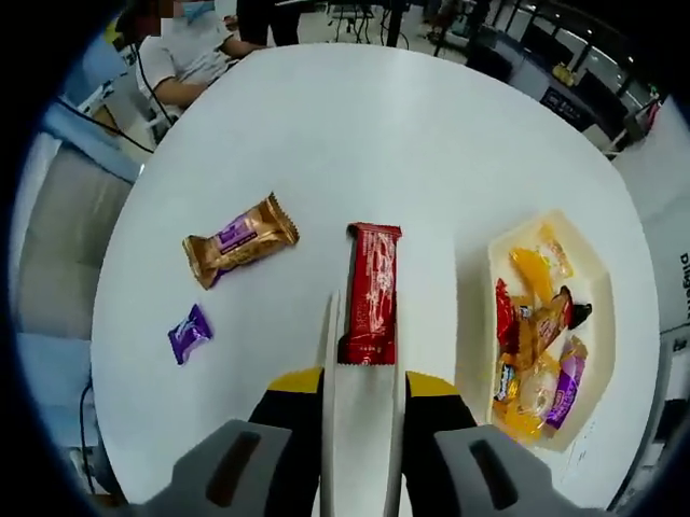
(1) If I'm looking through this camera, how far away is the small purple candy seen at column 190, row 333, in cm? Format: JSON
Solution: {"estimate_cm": 12.3}
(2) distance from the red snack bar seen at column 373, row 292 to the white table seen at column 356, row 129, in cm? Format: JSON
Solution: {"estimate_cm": 16.4}
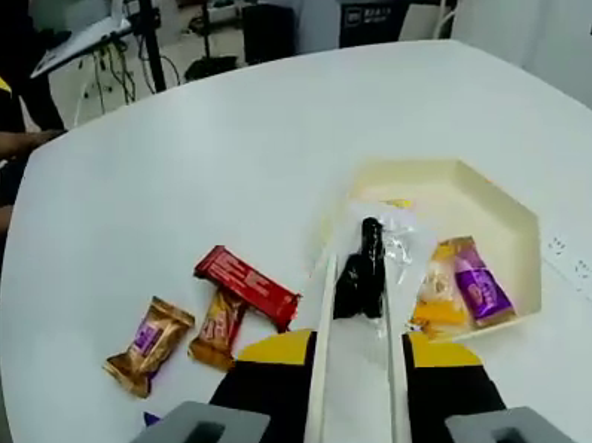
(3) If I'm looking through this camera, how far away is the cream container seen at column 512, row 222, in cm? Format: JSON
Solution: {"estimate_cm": 27.0}
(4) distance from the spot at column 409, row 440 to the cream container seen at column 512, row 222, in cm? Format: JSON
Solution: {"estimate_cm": 29.5}
